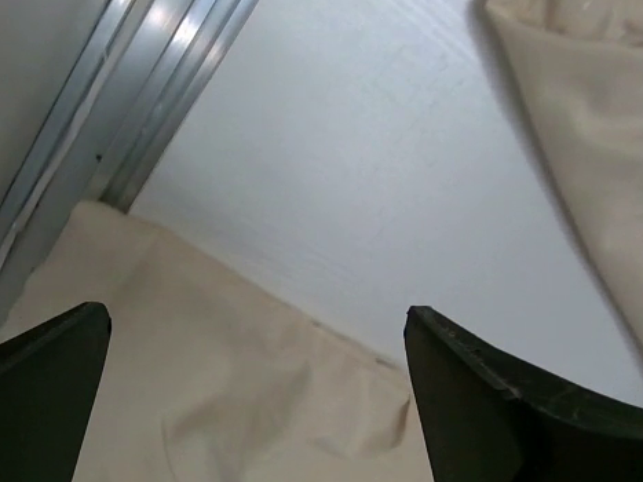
Q: What's the range from the camera to the surface at (309, 102)?
A: ~0.278 m.
Q: From the metal rail at (161, 72), how far is the surface at (444, 459)?
A: ~0.239 m.
Q: How far away from the viewer does the surface at (157, 276) sit?
A: ~0.295 m.
Q: How far is the surface at (442, 439) from where the picture was taken?
A: ~0.119 m.
Q: Quick one: depth of the metal rail at (161, 72)?
A: ~0.280 m.
Q: Judging from the image, how far is the surface at (442, 439) from the surface at (309, 102)?
A: ~0.198 m.
Q: Tell me the distance between the camera and the surface at (299, 298).
A: ~0.315 m.
Q: Distance of the surface at (205, 76) from the lens?
A: ~0.267 m.
